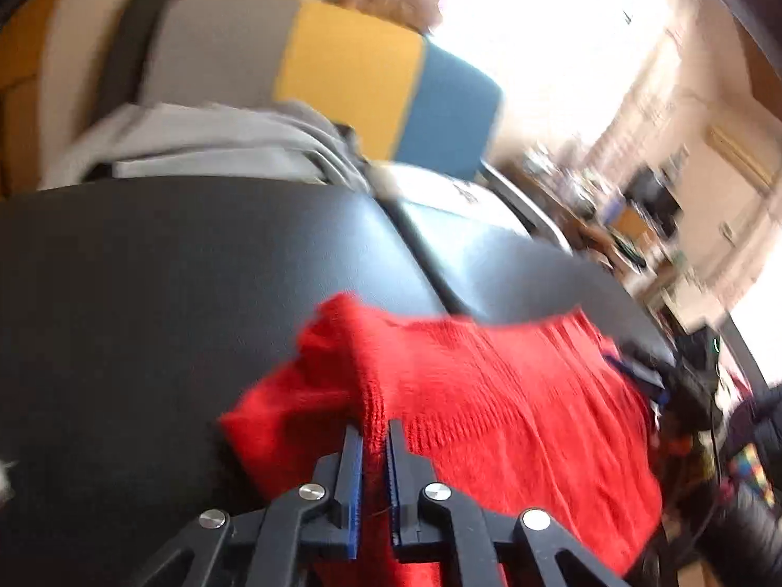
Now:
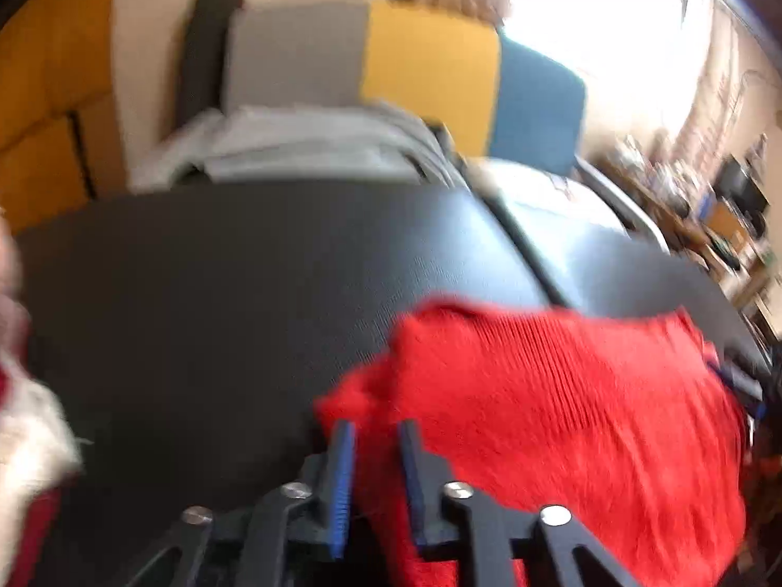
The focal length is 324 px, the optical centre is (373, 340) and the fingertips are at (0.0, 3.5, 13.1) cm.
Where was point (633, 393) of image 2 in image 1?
[535, 389]
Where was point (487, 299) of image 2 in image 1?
[379, 301]
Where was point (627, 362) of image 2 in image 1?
[526, 360]
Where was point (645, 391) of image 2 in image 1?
[546, 387]
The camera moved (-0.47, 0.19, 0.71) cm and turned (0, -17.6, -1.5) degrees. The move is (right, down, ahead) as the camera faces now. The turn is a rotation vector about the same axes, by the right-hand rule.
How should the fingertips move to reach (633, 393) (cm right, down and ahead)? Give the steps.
Match in image 1: (535, 389)
Lens distortion: too large to triangulate
Depth ~ 15.7 cm
Right of the camera ~ 16.8 cm
Down from the camera ~ 3.4 cm
Offset = (right, down, depth) - fingertips = (16.8, 3.4, 15.7) - (0.0, 3.5, 13.1) = (16.8, -0.1, 2.6) cm
If I closed now, would that point be between the fingertips? no
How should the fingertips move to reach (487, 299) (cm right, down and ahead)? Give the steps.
Match in image 1: (379, 301)
Lens distortion: small
With the camera's turn undone = (379, 301) rotated by (0, 17.6, 1.5) degrees = (484, 300)
Shift in x = 484 - 487 = -3 px, too small to triangulate
Depth ~ 26.7 cm
Right of the camera ~ 9.8 cm
Down from the camera ~ -3.5 cm
Offset = (right, down, depth) - fingertips = (9.8, -3.5, 26.7) - (0.0, 3.5, 13.1) = (9.8, -7.0, 13.6) cm
If I closed now, would that point be between the fingertips? no
